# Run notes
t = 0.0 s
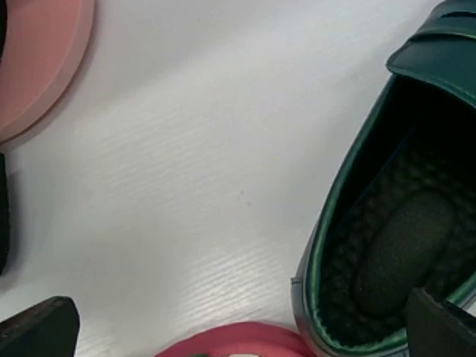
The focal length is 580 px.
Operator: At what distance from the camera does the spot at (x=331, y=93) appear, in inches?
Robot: 13.2 inches
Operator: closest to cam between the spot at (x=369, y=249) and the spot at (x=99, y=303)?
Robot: The spot at (x=369, y=249)
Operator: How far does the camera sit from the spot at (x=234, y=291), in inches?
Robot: 12.9 inches
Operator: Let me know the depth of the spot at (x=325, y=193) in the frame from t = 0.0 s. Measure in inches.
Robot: 12.8 inches
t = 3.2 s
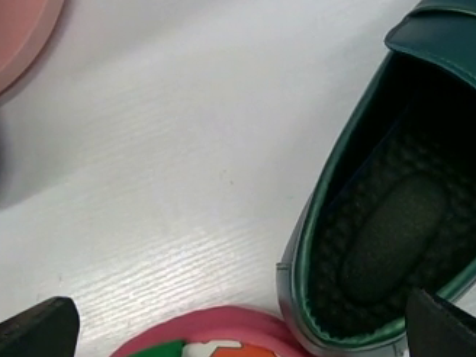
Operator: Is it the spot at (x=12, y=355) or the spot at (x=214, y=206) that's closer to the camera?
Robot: The spot at (x=12, y=355)
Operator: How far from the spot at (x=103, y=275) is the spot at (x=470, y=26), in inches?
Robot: 9.0 inches
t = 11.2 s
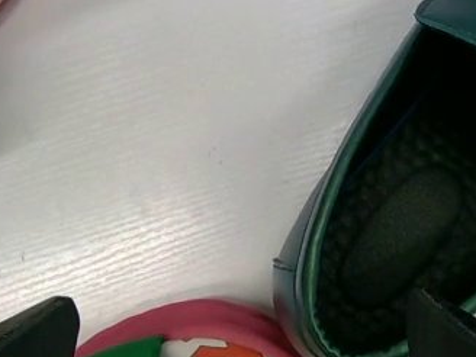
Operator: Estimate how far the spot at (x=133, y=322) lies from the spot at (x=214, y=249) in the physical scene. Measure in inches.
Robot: 2.1 inches
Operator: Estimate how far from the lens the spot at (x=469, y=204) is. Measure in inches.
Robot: 9.3 inches
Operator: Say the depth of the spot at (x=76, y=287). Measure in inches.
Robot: 11.6 inches
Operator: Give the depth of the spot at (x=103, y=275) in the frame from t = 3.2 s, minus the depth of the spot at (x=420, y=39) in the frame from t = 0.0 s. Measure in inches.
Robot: 3.0 inches
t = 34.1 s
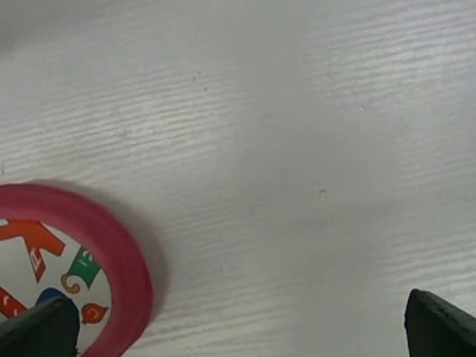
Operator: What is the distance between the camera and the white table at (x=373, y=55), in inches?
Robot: 10.6 inches
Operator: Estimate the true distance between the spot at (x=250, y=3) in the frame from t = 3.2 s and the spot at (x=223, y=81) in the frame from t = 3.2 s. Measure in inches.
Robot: 1.9 inches
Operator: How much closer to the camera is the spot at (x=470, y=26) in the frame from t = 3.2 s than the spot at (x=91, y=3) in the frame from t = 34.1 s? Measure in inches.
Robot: 2.6 inches
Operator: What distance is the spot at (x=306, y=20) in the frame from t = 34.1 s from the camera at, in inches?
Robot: 10.8 inches
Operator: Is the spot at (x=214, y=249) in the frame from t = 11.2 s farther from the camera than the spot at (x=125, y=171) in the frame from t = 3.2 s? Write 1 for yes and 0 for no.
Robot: 0
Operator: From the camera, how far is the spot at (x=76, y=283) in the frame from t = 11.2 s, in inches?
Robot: 11.6 inches
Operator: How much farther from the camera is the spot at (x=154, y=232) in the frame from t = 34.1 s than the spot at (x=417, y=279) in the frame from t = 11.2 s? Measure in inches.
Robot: 2.3 inches
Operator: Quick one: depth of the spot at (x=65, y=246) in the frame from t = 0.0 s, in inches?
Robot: 14.2 inches
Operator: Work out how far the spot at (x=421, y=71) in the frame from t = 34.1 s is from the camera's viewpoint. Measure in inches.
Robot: 10.5 inches
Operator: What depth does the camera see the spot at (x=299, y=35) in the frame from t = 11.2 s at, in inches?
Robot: 11.5 inches
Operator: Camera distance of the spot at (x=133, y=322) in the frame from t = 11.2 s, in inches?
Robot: 10.6 inches
